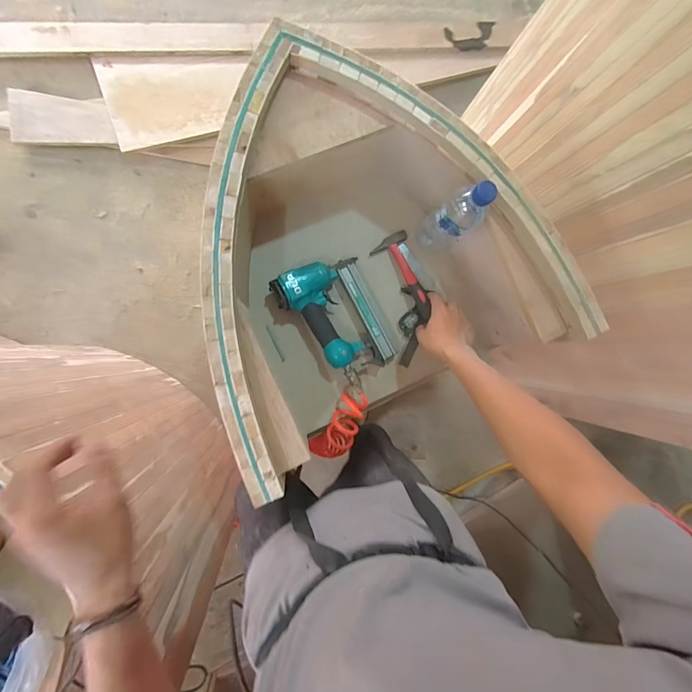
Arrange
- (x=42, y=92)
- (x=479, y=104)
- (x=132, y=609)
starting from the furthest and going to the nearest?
(x=42, y=92), (x=479, y=104), (x=132, y=609)

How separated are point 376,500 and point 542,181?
0.713 m

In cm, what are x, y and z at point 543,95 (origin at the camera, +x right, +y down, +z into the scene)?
(41.2, -52.4, 75.4)

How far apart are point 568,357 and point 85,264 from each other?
1593mm

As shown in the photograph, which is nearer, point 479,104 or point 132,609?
point 132,609

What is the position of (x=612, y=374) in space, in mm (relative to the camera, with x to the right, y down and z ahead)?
(579, 63, 784)

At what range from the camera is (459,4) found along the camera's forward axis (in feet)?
5.478

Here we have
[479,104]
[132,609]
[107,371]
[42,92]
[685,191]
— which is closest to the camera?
[132,609]

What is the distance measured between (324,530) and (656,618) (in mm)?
335

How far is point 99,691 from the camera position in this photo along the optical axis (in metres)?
0.285

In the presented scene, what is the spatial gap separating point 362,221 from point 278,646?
0.670m

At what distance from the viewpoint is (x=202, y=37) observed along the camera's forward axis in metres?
1.351

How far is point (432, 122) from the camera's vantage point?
0.546m

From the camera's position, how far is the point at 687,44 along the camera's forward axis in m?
0.483

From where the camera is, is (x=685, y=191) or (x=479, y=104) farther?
(x=479, y=104)

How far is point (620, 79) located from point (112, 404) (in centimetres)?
114.6

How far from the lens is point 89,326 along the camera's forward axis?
4.460 feet

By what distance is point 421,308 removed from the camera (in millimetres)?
710

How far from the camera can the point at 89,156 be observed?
131.8 cm

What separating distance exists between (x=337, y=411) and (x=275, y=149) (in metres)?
0.460

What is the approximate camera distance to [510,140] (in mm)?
847

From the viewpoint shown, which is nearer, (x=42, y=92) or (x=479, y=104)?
(x=479, y=104)

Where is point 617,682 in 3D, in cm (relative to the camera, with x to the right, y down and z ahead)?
(14.2, 17.6, 18.9)
